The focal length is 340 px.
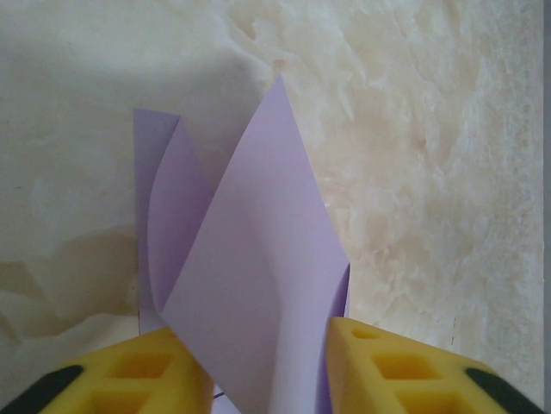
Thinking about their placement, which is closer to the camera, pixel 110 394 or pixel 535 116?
pixel 110 394

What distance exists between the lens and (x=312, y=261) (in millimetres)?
159

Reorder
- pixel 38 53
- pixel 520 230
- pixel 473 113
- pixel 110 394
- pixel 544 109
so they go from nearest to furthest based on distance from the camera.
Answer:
pixel 110 394
pixel 38 53
pixel 473 113
pixel 520 230
pixel 544 109

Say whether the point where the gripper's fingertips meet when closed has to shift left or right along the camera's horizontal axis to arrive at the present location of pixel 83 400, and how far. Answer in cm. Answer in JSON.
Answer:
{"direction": "left", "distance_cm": 3.2}

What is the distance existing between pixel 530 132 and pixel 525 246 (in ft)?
0.493

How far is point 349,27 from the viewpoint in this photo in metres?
0.179

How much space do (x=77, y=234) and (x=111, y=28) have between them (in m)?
0.061

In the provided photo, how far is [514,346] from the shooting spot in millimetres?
374

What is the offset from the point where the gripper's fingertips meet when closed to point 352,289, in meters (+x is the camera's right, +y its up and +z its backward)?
(0.042, -0.007, -0.083)

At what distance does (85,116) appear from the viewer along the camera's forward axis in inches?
3.75

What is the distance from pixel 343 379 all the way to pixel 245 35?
124 millimetres

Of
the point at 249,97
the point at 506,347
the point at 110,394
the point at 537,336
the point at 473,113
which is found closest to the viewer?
the point at 110,394

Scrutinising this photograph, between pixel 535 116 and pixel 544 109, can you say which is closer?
pixel 535 116

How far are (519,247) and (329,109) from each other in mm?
362

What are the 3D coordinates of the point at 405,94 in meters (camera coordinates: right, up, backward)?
(0.088, 0.075, -0.218)

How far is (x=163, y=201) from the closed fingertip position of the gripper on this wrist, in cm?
5.4

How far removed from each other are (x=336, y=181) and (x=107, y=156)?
0.107 meters

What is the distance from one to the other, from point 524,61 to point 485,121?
18.4 cm

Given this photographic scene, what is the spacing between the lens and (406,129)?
218 millimetres

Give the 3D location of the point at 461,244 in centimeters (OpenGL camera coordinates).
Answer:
(15.8, -2.8, -27.6)

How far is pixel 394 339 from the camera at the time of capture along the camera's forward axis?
0.076 meters

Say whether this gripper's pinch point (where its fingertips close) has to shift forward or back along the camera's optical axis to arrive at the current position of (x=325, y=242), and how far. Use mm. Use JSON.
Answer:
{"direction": "forward", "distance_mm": 70}

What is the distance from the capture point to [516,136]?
1.289 feet

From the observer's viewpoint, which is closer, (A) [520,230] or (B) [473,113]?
(B) [473,113]

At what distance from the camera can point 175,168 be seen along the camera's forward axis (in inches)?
4.44

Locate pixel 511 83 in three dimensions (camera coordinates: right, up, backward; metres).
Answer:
(0.277, 0.144, -0.382)

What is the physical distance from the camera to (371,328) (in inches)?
3.28
